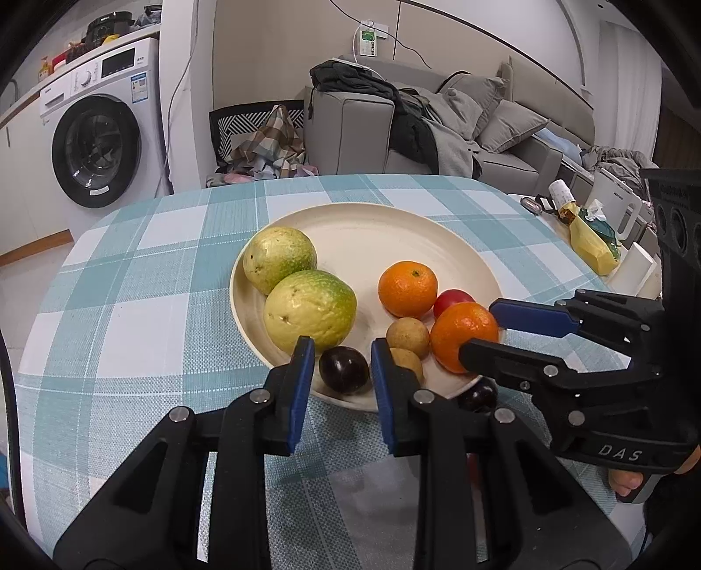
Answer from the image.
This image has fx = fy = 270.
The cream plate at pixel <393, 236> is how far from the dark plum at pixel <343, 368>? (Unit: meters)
~0.156 m

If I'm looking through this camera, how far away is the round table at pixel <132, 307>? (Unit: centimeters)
~16.8 cm

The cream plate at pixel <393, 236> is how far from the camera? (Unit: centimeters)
~25.0 cm

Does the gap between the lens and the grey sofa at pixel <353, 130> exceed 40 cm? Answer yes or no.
yes

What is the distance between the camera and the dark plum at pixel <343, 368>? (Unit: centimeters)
~12.6 cm

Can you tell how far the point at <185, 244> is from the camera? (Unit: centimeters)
~23.3 cm

